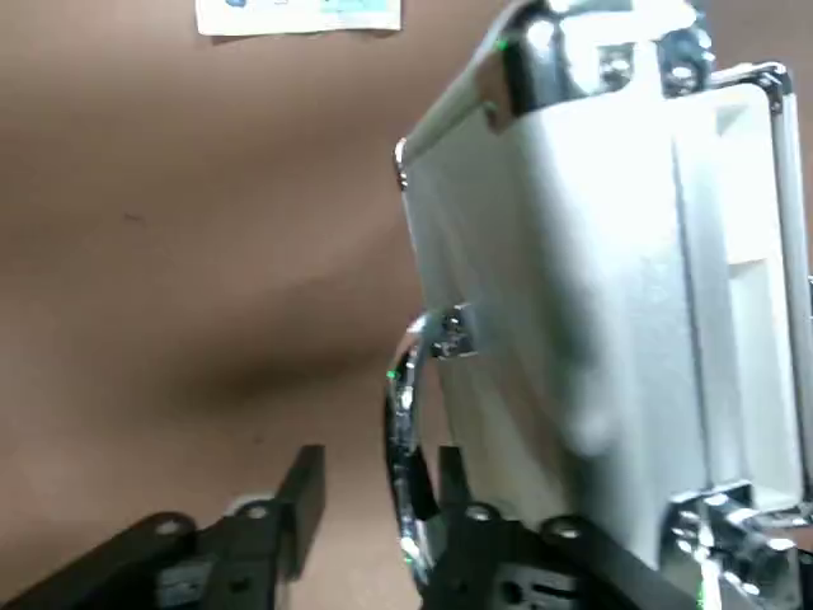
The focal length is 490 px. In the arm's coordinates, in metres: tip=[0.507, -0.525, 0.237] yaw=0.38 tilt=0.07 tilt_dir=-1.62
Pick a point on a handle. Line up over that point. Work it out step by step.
Handle: pixel (404, 426)
Going straight down, the gripper lands at: (382, 471)
Offset right in the picture ≈ 0.008 m
Offset up in the picture ≈ 0.017 m
Picture right, in the arm's axes = (cos(yaw), sin(yaw)) = (cos(0.38), sin(0.38)) = (0.929, 0.371)
Picture up, in the arm's axes = (-sin(yaw), cos(yaw)) = (-0.371, 0.929)
Move = offset right × picture right + offset up × picture up = 0.008 × (0.929, 0.371) + 0.017 × (-0.371, 0.929) = (0.001, 0.019) m
Target = tip + move = (0.507, -0.525) + (0.001, 0.019) = (0.508, -0.506) m
Distance to move = √(0.001² + 0.019²) = 0.019 m
Lined up to begin with (within 0.02 m)? 0.019 < 0.02, so yes
